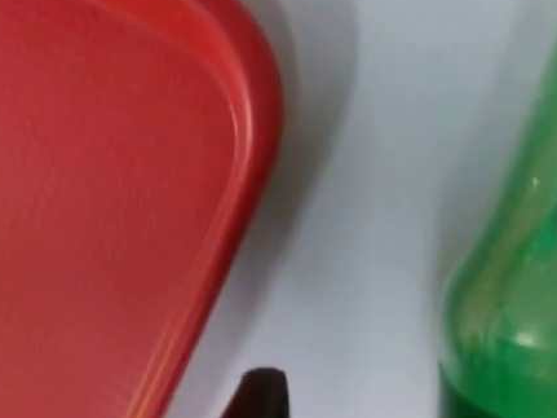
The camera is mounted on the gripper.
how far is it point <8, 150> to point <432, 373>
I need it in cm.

Around 9.3 centimeters.

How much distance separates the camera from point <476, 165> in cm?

Around 13.2 centimeters.

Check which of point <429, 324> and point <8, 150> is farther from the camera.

Point <8, 150>.

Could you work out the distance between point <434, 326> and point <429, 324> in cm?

Around 0.1 centimeters.

